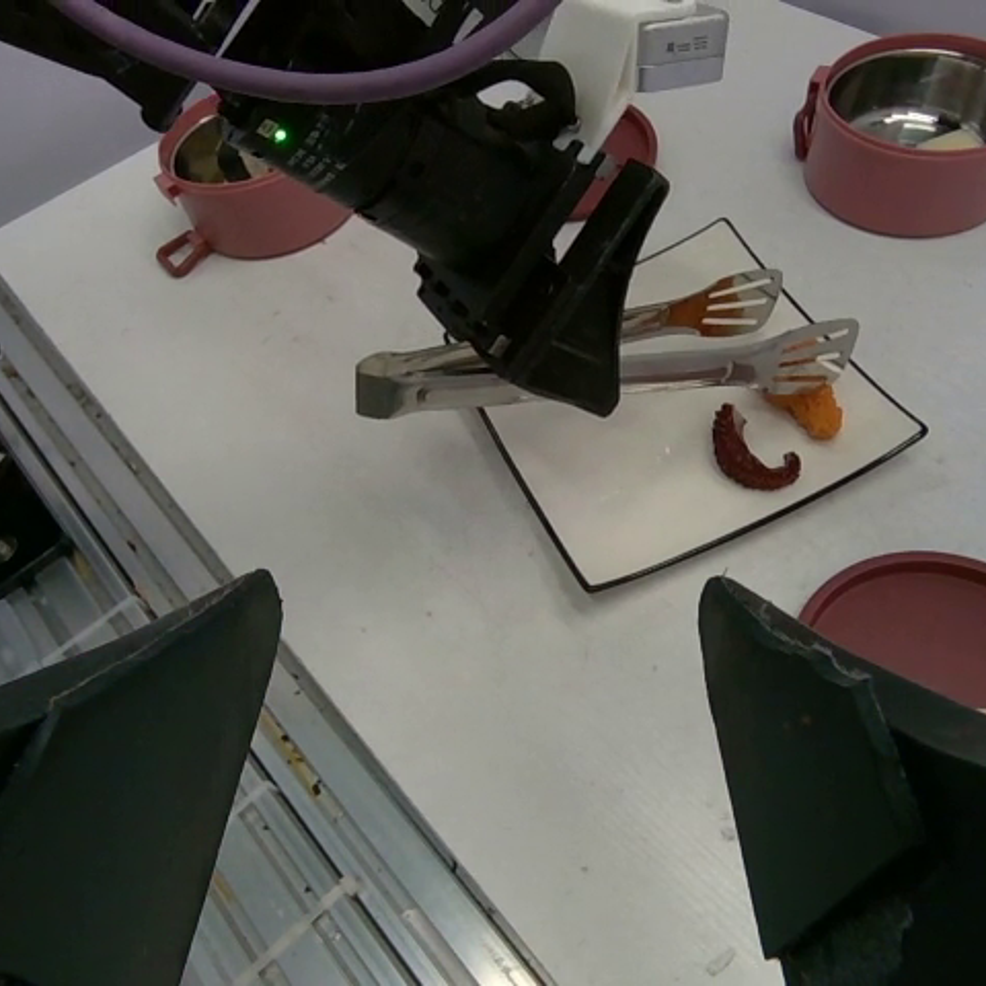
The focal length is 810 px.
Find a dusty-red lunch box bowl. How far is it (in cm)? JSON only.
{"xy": [904, 91], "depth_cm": 59.3}
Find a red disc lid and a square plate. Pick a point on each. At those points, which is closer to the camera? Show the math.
Red disc lid: pixel (956, 625), depth ≈ 40.2 cm
Square plate: pixel (631, 498), depth ≈ 46.2 cm
Comparison: 40.2 < 46.2
Answer: red disc lid
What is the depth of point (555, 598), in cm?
44.2
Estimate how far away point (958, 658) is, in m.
0.393
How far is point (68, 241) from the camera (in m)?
0.679
